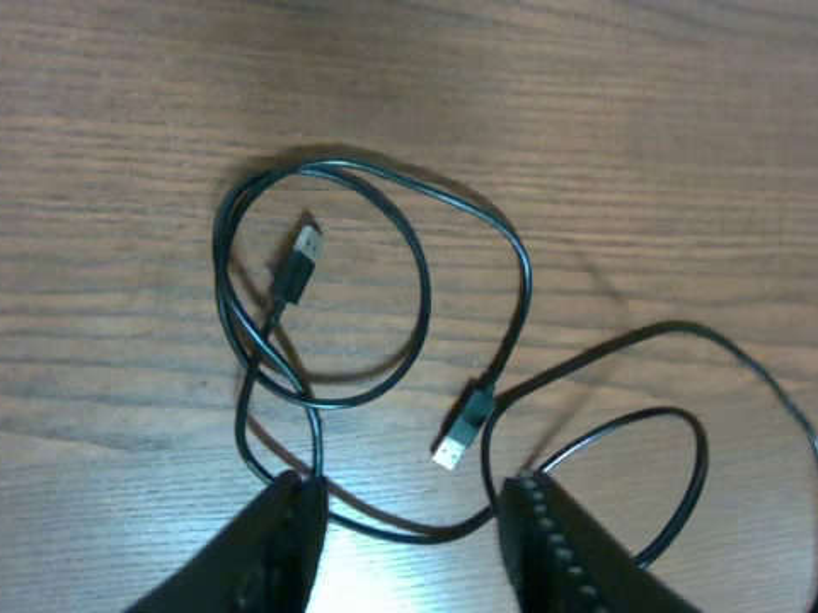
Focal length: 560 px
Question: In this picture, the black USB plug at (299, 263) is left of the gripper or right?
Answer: Left

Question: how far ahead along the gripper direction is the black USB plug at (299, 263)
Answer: 6.0 inches

